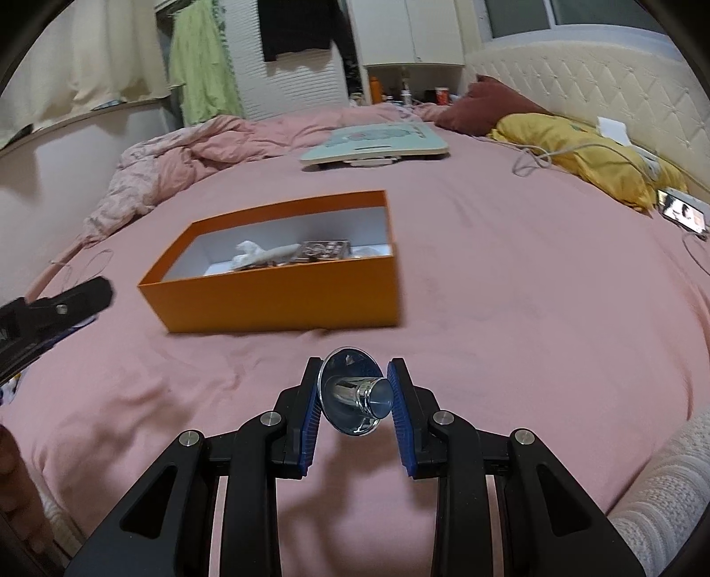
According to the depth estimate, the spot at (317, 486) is 12.1 cm from the camera.
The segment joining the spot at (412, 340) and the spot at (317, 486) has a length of 11.7 cm.
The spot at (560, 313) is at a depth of 17.8 cm.
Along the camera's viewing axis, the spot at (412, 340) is 19.2 cm out.
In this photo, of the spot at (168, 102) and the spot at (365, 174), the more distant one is the spot at (168, 102).
